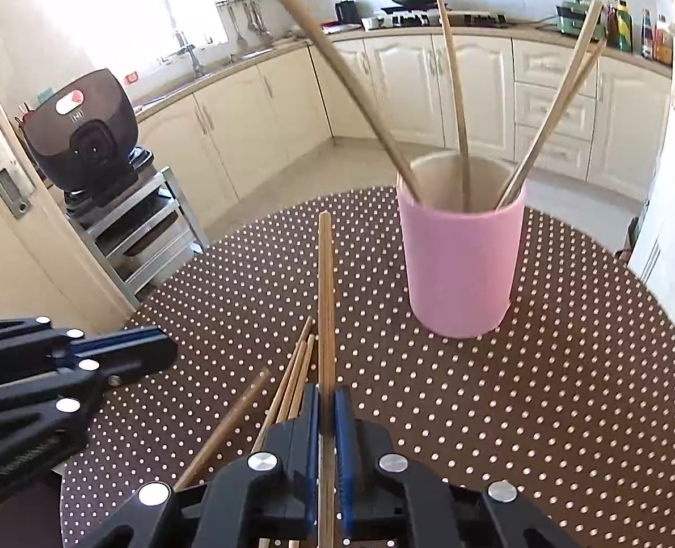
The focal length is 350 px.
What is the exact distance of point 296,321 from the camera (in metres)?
0.290

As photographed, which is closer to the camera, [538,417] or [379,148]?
[538,417]

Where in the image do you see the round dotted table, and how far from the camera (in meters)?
(579, 420), 0.173 meters

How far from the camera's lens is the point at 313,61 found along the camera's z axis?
6.141 feet

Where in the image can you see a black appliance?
[93,131]

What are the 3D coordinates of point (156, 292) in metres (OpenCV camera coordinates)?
(-0.209, 0.018, 0.368)

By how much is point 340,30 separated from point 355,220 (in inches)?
79.80

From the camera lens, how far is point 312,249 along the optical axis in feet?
1.167

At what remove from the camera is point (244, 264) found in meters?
0.366

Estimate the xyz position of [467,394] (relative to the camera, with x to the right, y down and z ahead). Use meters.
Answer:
(0.086, 0.077, 0.208)

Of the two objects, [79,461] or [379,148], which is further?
[379,148]

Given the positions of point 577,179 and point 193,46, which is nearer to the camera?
point 577,179

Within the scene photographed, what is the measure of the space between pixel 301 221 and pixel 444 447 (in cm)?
29.0

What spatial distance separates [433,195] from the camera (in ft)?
0.749

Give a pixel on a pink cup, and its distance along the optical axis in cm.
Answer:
[462, 266], 19.6 cm

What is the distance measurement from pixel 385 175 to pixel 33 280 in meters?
1.702

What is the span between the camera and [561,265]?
26.8 cm

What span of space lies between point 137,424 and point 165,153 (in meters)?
1.458

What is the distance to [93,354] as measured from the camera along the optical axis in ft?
0.387

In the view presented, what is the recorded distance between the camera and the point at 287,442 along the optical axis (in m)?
0.082
